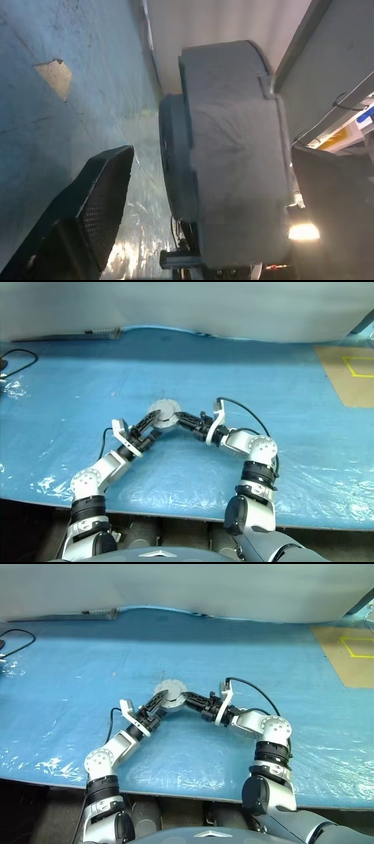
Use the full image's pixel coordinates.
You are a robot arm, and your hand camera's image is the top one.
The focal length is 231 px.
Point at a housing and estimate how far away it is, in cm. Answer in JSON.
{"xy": [234, 157], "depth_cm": 6.8}
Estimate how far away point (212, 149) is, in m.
0.068
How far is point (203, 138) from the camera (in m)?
0.069
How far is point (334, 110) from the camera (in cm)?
44.7
